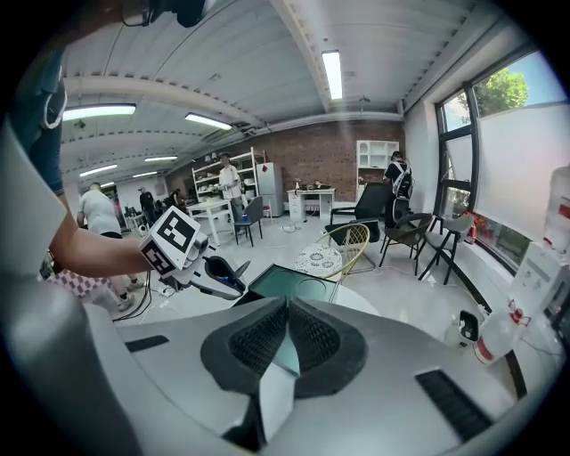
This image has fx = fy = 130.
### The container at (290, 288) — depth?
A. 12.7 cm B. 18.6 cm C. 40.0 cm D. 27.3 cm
C

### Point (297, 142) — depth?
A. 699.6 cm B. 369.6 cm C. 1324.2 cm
B

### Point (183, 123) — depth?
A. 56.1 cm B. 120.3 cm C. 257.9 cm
C

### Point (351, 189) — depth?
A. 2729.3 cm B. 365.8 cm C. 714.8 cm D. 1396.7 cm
B

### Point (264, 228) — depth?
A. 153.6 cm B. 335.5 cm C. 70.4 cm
B

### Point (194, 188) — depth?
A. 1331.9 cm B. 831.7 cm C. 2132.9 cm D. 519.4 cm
D

